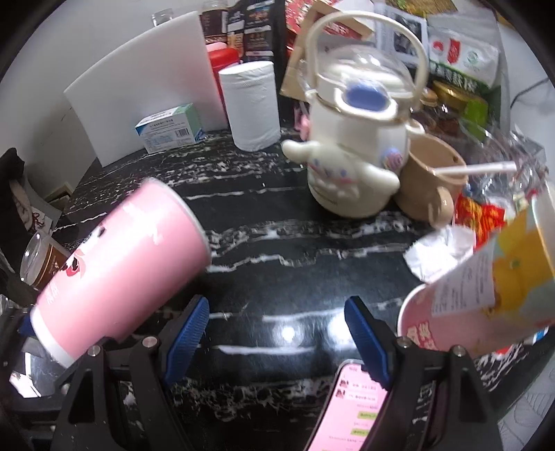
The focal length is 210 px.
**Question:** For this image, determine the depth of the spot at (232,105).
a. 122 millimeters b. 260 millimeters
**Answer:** b

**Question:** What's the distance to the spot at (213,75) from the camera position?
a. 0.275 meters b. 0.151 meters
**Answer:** a

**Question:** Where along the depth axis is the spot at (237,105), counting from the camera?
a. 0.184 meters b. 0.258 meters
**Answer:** b

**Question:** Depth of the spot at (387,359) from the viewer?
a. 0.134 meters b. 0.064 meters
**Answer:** b

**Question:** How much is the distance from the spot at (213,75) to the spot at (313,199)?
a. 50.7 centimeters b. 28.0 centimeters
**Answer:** b

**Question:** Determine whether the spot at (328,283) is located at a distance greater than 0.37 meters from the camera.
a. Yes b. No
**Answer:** b

